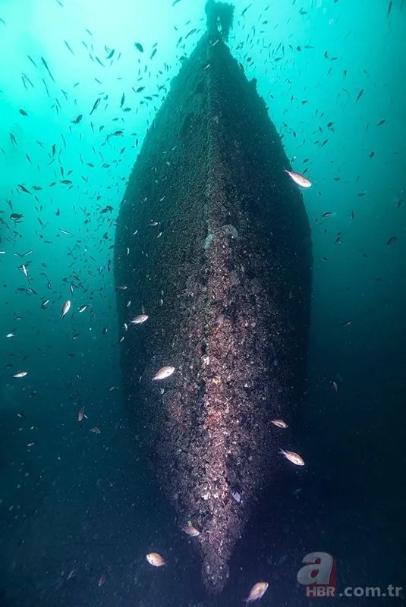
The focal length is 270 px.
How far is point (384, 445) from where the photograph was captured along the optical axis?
659 cm

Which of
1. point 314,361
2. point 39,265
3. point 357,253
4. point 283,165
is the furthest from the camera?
point 39,265

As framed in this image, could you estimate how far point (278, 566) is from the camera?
4.53 meters

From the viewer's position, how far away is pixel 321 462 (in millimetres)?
6090

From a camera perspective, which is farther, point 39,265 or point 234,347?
point 39,265

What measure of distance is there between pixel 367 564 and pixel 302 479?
1450 mm

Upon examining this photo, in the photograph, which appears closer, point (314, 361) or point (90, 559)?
point (90, 559)

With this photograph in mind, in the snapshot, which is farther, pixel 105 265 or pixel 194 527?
pixel 105 265

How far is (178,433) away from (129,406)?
8.17ft

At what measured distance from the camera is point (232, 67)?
7.73 metres

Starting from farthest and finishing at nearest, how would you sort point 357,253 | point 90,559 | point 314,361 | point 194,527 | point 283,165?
point 357,253 → point 314,361 → point 283,165 → point 90,559 → point 194,527

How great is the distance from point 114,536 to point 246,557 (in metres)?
2.71

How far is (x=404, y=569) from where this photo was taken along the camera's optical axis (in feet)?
14.8

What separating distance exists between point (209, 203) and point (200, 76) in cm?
413

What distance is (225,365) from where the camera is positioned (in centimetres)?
408

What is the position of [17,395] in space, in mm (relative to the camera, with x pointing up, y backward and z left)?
(-3369, -10031, 6766)

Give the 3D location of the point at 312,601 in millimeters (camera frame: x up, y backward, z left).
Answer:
(-4607, -4246, -1690)

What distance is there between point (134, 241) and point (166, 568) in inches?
275

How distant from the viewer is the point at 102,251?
29.0 metres

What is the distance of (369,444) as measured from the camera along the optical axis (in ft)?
21.7

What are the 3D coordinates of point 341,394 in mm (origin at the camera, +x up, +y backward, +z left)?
(-2670, -8016, -4032)

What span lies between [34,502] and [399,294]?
49.7 feet

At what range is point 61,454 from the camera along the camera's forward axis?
24.7ft
